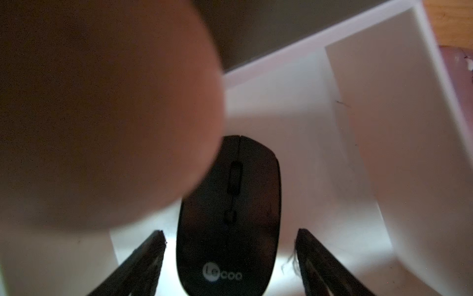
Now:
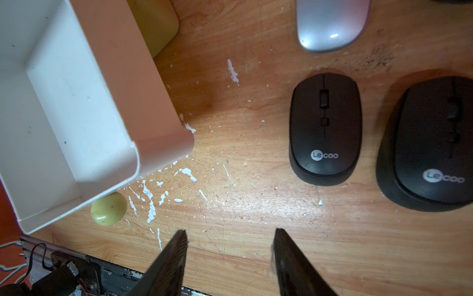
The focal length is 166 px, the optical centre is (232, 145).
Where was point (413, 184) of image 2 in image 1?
out of view
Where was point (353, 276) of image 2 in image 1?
out of view
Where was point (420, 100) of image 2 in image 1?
out of view
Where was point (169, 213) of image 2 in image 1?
out of view
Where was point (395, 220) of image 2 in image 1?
out of view
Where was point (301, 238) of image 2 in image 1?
out of view
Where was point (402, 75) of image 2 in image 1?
out of view
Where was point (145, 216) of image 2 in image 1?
out of view
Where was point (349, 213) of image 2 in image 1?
out of view
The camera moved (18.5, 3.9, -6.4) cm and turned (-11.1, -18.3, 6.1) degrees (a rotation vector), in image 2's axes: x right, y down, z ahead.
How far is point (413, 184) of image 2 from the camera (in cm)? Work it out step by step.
Same point in image 1: out of view, so can't triangulate
Estimated depth: about 12.8 cm
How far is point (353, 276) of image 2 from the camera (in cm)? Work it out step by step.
Same point in image 1: out of view, so can't triangulate
Estimated depth: about 17.5 cm
